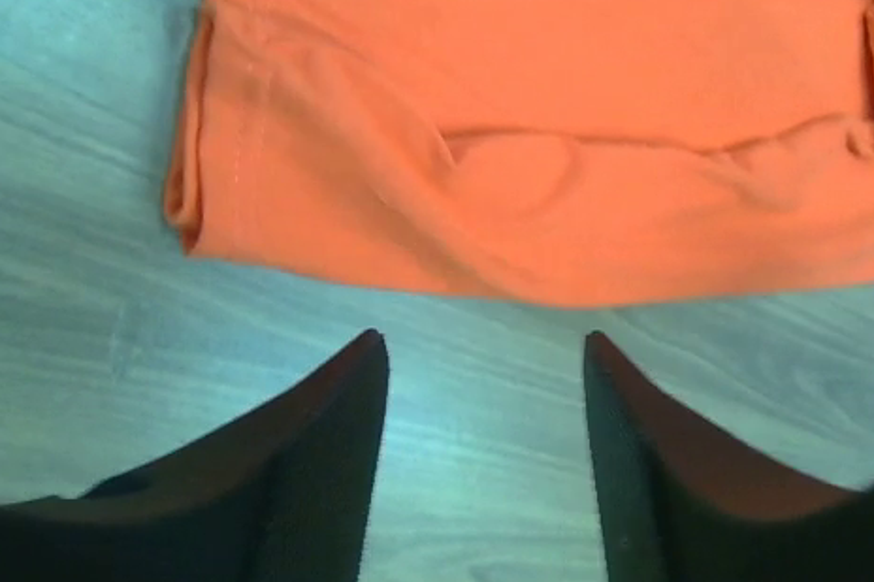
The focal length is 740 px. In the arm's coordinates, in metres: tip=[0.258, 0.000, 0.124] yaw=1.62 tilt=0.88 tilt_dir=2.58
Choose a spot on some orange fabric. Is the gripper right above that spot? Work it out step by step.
Orange fabric: pixel (622, 46)
Where the gripper would land: (297, 248)
Error right in the picture ≈ 0.137 m
Error up in the picture ≈ 0.067 m
Picture right, in the arm's axes = (cos(yaw), sin(yaw)) = (cos(1.62), sin(1.62)) = (-0.049, 0.999)
Picture up, in the arm's axes = (-sin(yaw), cos(yaw)) = (-0.999, -0.049)
Move = error right × picture right + error up × picture up = 0.137 × (-0.049, 0.999) + 0.067 × (-0.999, -0.049) = (-0.074, 0.134) m
Target = tip + move = (0.258, 0.000) + (-0.074, 0.134) = (0.184, 0.134) m
Length of the move = √((-0.074)² + 0.134²) = 0.153 m
Lined up (within 0.02 m)? 0.153 ≥ 0.02, so no
